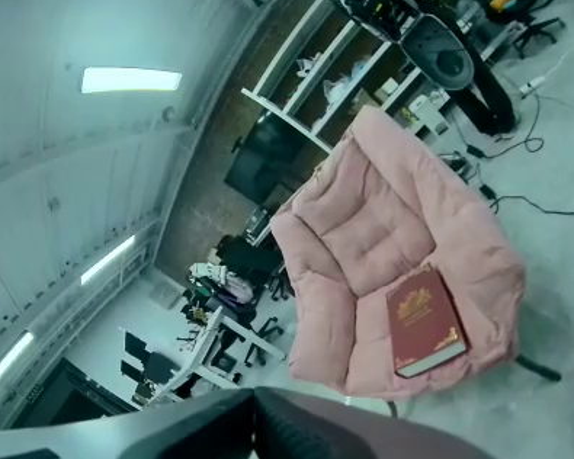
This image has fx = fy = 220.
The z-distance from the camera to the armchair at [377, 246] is seventy-eight centimetres.
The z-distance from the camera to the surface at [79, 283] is two hundred eighteen centimetres.
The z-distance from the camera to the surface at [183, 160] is three hundred fifty-three centimetres.
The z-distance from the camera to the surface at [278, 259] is one hundred sixty-two centimetres.
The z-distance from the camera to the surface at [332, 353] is fifty-five centimetres.
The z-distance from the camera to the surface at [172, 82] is one hundred ninety-four centimetres.
